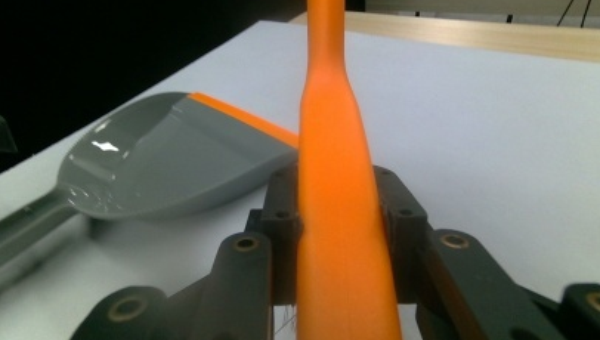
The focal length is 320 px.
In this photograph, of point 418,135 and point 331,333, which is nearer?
point 331,333

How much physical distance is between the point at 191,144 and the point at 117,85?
1.424ft

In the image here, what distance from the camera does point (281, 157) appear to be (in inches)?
8.52

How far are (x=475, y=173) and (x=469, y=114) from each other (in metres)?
0.06

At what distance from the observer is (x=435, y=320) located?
64mm

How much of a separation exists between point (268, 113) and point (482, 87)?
17.5 centimetres

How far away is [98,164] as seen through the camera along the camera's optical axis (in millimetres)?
254

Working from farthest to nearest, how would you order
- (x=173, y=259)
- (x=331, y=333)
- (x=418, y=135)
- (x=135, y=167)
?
(x=135, y=167)
(x=418, y=135)
(x=173, y=259)
(x=331, y=333)

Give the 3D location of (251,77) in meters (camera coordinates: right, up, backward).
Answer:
(-0.052, 0.101, -0.350)

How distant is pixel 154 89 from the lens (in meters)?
0.39

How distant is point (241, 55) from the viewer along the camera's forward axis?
1.309ft

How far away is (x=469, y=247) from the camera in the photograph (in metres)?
0.07

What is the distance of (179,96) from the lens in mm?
332

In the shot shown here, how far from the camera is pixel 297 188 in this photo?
94mm

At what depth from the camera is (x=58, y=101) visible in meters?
0.55

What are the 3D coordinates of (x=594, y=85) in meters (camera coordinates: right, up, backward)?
(0.202, 0.058, -0.218)

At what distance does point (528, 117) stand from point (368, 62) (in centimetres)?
14.9

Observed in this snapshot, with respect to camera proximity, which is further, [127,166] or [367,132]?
[127,166]

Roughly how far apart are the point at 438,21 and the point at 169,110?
32.2 cm

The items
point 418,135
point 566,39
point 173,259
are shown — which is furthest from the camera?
point 566,39

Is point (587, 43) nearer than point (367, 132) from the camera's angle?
No

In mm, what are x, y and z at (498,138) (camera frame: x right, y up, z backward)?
(128, 20, -205)

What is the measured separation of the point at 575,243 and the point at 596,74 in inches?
5.93
